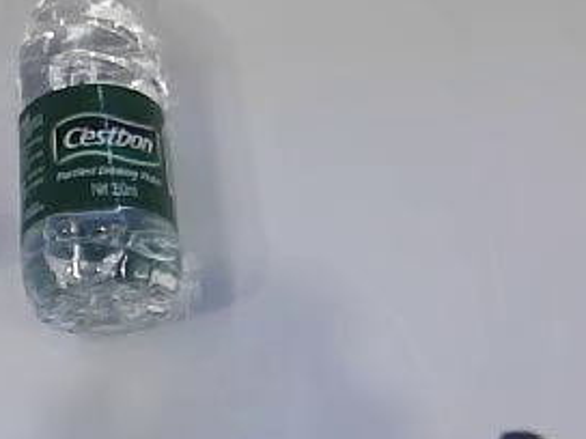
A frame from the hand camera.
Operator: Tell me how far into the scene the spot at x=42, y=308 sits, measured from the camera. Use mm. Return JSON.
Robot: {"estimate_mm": 382}
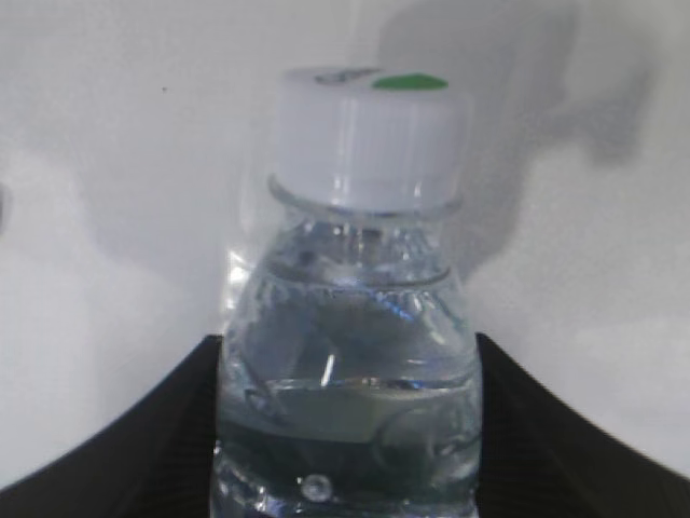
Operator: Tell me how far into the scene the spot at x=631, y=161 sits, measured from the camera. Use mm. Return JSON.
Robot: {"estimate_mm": 118}
